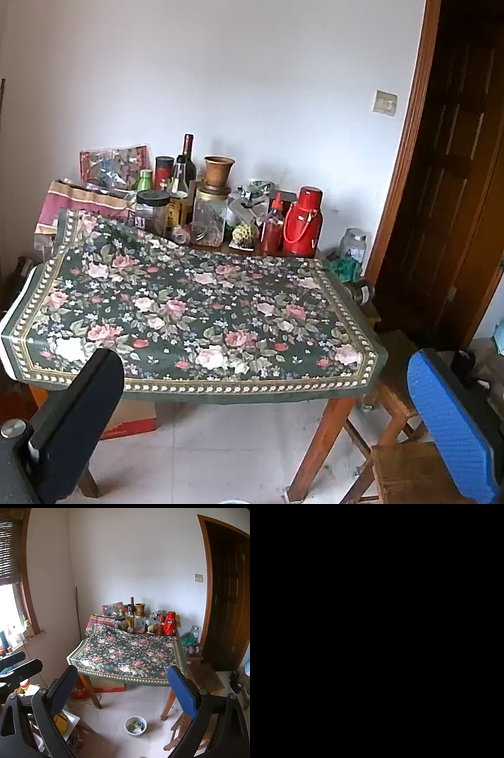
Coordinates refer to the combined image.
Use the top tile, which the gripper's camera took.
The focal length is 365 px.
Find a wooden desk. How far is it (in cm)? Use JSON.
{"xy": [325, 439], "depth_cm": 84.0}
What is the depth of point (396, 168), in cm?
134.3
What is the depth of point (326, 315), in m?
0.792
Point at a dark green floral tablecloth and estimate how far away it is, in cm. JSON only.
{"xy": [194, 321], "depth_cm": 70.2}
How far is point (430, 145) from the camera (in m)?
2.110
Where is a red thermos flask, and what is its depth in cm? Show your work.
Position in the image: (304, 221)
Opposite edges: (297, 256), (309, 186)
Apparent size = √((309 − 297)² + (256 − 186)²) = 71 px
Actual size ≈ 19.7 cm
Depth = focal length × actual size / apparent size = 365 × 19.7 / 71 = 101.3 cm
